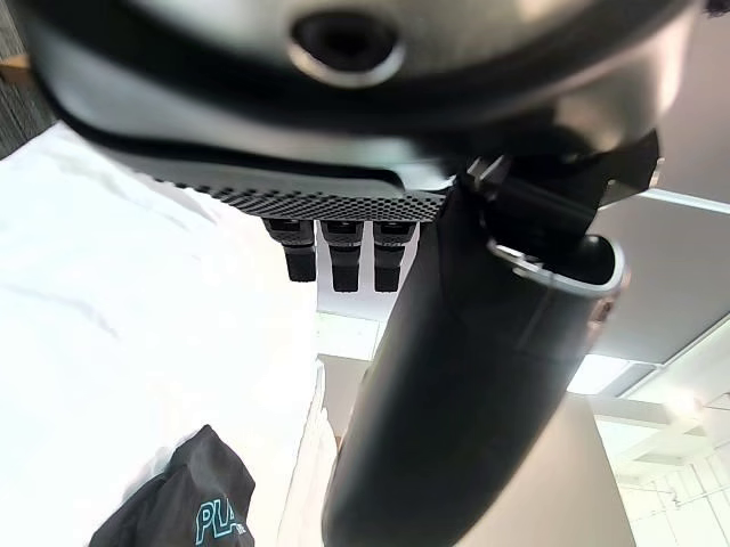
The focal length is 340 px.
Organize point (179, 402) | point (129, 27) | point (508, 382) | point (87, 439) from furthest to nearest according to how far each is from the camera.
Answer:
point (179, 402) → point (87, 439) → point (508, 382) → point (129, 27)

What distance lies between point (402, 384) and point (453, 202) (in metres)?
0.04

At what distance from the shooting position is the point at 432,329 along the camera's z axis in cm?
6.5

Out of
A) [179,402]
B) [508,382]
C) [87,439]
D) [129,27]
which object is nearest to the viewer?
[129,27]

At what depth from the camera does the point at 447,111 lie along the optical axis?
50 mm

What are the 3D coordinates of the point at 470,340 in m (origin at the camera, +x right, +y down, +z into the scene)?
(0.016, 0.009, 0.061)

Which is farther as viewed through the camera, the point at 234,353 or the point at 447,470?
the point at 234,353

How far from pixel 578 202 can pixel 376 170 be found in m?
0.04

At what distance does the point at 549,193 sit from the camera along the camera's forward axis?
6.1cm

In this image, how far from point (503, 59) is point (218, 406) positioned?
524 mm

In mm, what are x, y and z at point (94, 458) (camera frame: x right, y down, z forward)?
(-235, 141, 281)

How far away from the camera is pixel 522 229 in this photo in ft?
0.21

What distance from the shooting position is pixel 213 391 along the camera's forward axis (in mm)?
454

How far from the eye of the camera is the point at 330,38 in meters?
0.04

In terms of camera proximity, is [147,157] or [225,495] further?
[225,495]

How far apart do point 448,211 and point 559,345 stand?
0.03 m

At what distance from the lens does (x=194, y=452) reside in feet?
1.16

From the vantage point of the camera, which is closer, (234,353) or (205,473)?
(205,473)

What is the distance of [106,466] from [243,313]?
10.44 inches

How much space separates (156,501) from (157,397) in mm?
93

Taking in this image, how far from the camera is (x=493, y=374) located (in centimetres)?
6.2

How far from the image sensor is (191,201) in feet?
1.48

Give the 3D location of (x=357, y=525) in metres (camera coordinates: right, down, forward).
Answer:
(-0.006, 0.056, 0.080)
